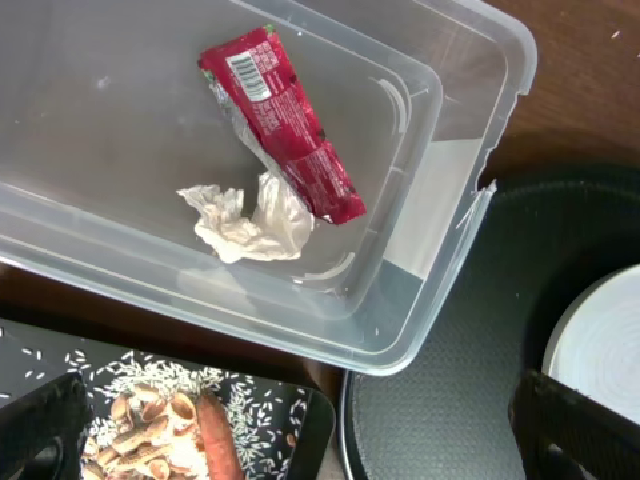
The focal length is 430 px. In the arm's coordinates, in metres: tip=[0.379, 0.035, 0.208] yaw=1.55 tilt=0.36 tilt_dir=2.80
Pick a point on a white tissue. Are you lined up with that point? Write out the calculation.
White tissue: pixel (266, 239)
Going straight down, the gripper lands at: (268, 260)
Gap right in the image ~ -0.001 m
Gap up in the image ~ 0.014 m
Image right, in the arm's axes = (cos(yaw), sin(yaw)) = (cos(1.55), sin(1.55)) = (0.021, 1.000)
Image up, in the arm's axes = (-sin(yaw), cos(yaw)) = (-1.000, 0.021)
Move = gap right * image right + gap up * image up = -0.001 * (0.021, 1.000) + 0.014 * (-1.000, 0.021) = (-0.014, -0.001) m
Goal = tip + move = (0.379, 0.035) + (-0.014, -0.001) = (0.365, 0.034) m
Length of the move = sqrt((-0.014)**2 + (-0.001)**2) = 0.014 m
Lined up (within 0.02 m)? 0.014 < 0.02, so yes
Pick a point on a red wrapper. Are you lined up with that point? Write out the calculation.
Red wrapper: pixel (247, 64)
Going straight down, the gripper lands at: (268, 260)
Gap right in the image ~ -0.013 m
Gap up in the image ~ 0.122 m
Image right, in the arm's axes = (cos(yaw), sin(yaw)) = (cos(1.55), sin(1.55)) = (0.021, 1.000)
Image up, in the arm's axes = (-sin(yaw), cos(yaw)) = (-1.000, 0.021)
Move = gap right * image right + gap up * image up = -0.013 * (0.021, 1.000) + 0.122 * (-1.000, 0.021) = (-0.122, -0.010) m
Goal = tip + move = (0.379, 0.035) + (-0.122, -0.010) = (0.257, 0.025) m
Length of the move = sqrt((-0.122)**2 + (-0.010)**2) = 0.122 m
Lined up (within 0.02 m)? 0.122 >= 0.02, so no
